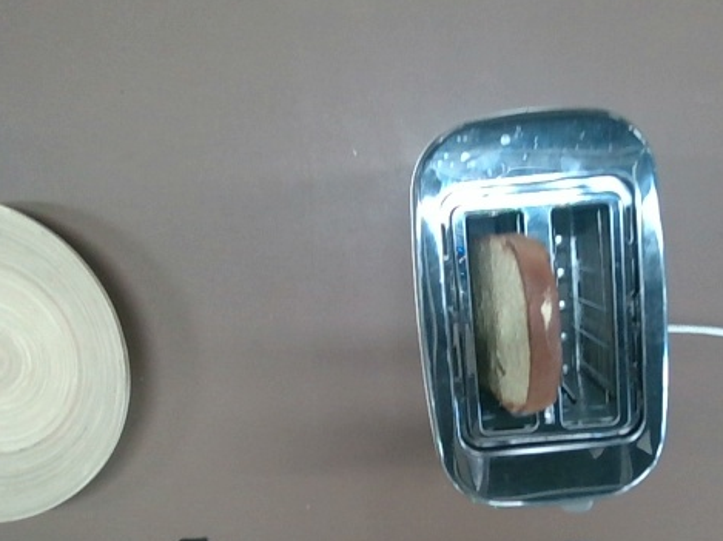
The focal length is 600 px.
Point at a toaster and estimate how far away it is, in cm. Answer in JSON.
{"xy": [540, 153], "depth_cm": 35.2}
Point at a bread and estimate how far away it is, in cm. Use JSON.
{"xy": [514, 322], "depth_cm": 33.6}
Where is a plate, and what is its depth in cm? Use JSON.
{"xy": [13, 375], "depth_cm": 56.5}
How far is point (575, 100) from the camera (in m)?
0.52
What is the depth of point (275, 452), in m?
0.58
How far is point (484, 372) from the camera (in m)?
0.38
